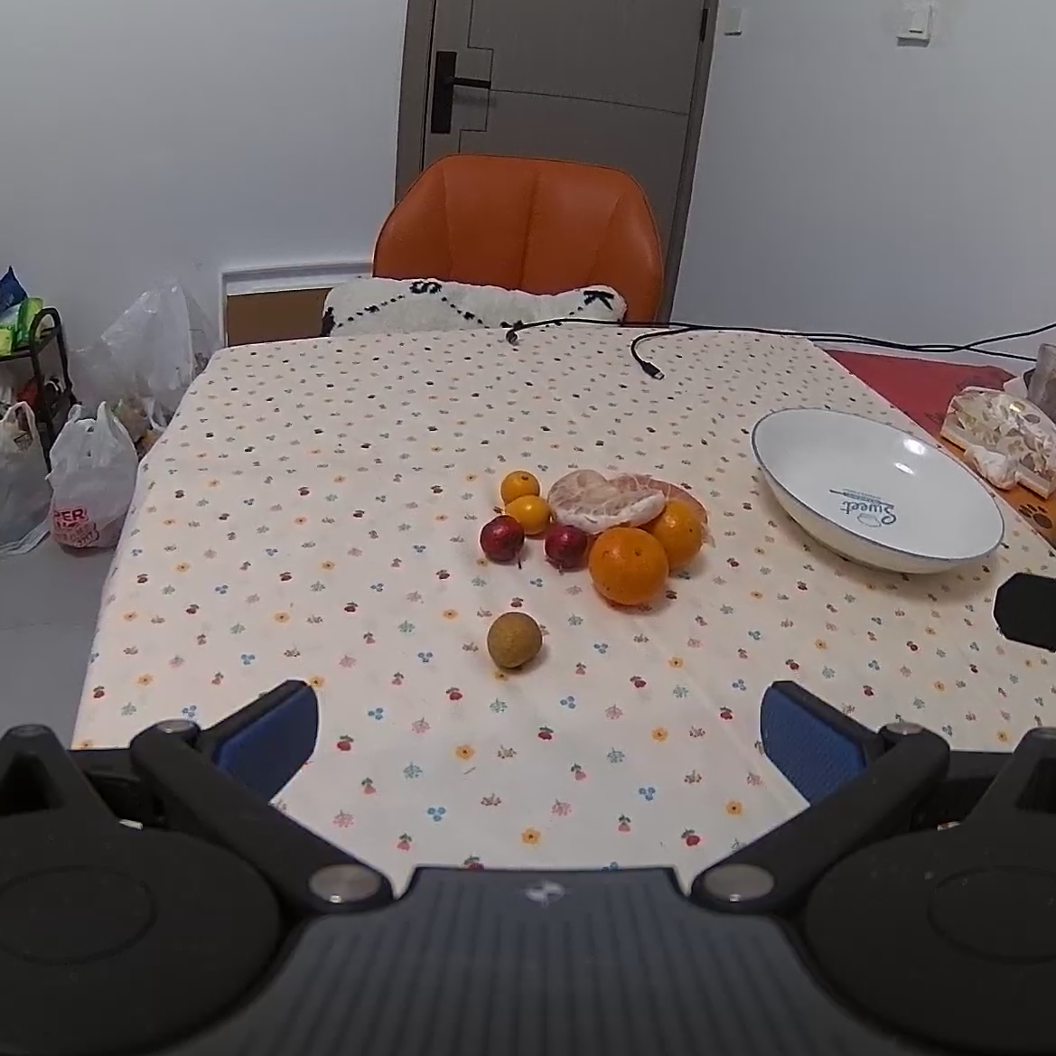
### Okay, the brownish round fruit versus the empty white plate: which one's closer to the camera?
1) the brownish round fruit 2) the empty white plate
1

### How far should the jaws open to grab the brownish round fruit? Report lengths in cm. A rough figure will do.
3 centimeters

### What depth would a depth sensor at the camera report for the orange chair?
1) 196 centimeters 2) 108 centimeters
2

